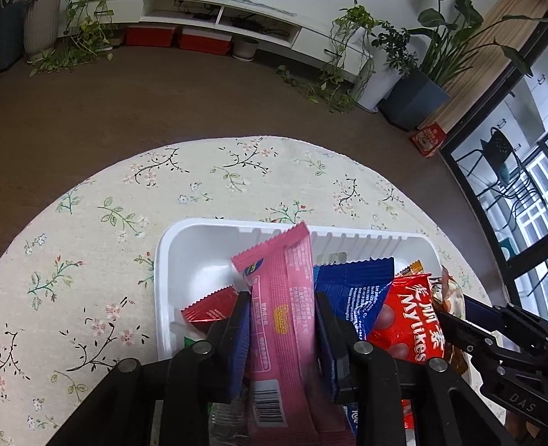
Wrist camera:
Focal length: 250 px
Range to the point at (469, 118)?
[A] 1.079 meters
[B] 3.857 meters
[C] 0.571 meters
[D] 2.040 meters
D
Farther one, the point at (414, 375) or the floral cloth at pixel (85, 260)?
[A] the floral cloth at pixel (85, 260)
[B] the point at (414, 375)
A
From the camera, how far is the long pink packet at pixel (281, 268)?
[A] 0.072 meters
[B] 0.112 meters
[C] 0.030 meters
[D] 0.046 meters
B
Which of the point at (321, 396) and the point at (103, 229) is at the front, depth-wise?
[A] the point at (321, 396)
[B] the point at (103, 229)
A
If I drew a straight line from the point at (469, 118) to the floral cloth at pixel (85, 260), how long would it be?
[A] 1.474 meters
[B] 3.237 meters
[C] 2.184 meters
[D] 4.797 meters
B
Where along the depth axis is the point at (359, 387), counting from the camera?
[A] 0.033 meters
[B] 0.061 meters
B
